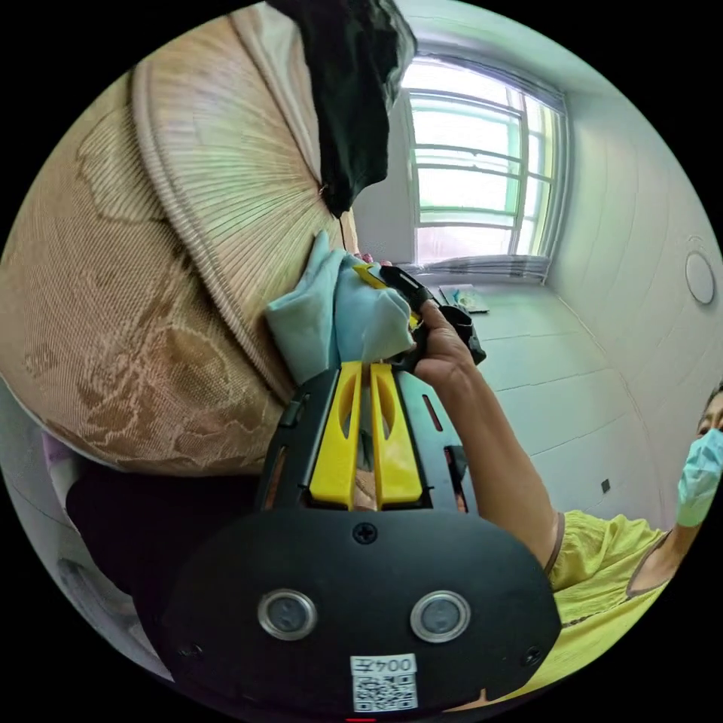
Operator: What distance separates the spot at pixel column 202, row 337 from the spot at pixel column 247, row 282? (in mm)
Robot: That's roughly 48 mm.
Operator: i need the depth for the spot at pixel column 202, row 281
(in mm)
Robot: It's about 80 mm away.
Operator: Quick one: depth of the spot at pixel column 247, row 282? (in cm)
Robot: 11.5 cm, roughly.
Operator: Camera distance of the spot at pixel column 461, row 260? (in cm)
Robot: I'd estimate 227.2 cm.
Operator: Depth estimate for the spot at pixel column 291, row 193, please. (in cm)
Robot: It's about 19.9 cm away.
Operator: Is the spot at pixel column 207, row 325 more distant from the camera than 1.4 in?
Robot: yes
